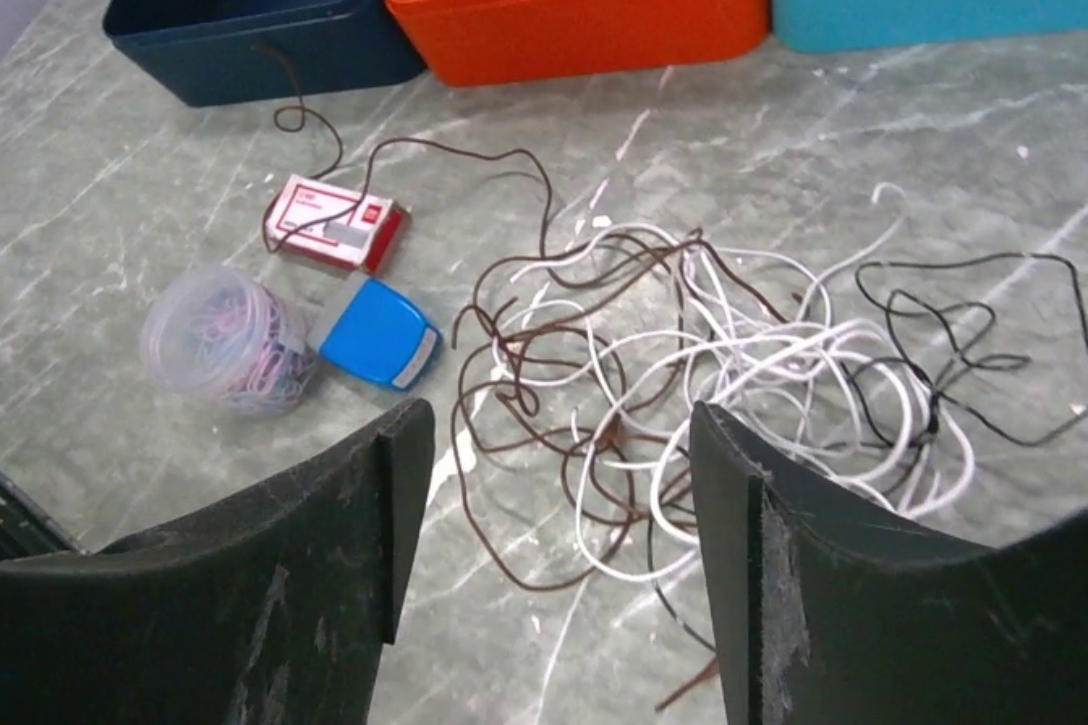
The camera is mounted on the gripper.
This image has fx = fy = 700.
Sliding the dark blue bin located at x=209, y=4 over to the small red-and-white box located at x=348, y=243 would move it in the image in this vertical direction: down.
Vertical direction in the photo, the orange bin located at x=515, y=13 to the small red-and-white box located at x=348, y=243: down.
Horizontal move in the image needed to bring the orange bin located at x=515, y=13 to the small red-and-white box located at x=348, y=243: left.
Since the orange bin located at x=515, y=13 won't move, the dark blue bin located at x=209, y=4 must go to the right in the image to meet it.
